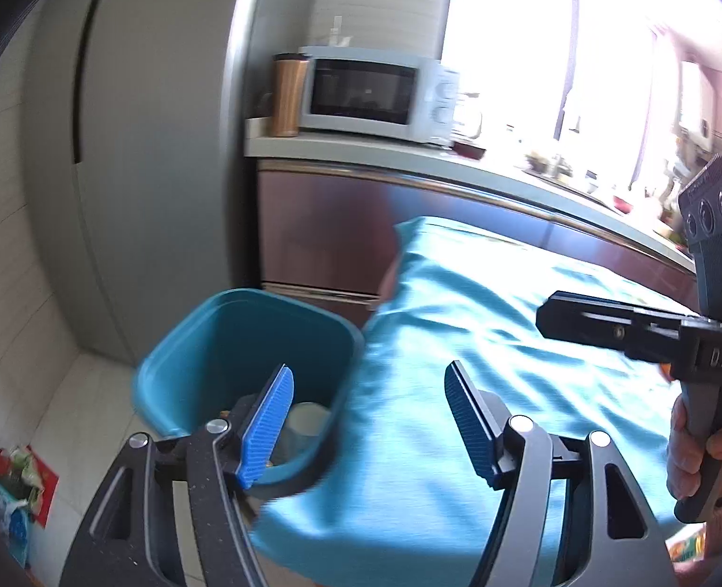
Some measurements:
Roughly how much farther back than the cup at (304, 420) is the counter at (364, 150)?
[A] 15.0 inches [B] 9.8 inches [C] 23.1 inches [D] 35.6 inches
[B] 9.8 inches
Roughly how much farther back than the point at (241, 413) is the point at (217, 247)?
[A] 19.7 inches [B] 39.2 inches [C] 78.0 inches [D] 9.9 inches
[A] 19.7 inches
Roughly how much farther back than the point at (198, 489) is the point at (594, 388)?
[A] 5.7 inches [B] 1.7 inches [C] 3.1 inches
[A] 5.7 inches
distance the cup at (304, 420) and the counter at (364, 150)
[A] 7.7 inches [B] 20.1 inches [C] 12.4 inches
[B] 20.1 inches
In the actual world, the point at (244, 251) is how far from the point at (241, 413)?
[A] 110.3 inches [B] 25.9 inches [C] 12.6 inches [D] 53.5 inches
[B] 25.9 inches
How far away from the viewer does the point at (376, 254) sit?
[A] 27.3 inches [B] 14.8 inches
[A] 27.3 inches
